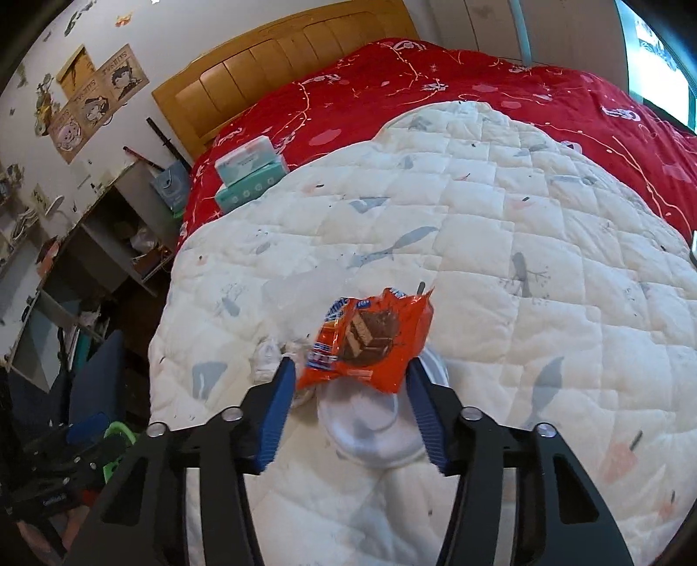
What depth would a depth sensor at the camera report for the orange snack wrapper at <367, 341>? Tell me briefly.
It's about 14.4 cm away.
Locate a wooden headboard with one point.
<282, 73>
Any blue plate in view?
No.
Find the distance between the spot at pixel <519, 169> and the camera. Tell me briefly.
I'd say 29.1 cm.
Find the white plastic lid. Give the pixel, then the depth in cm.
<370, 429>, 15.3 cm
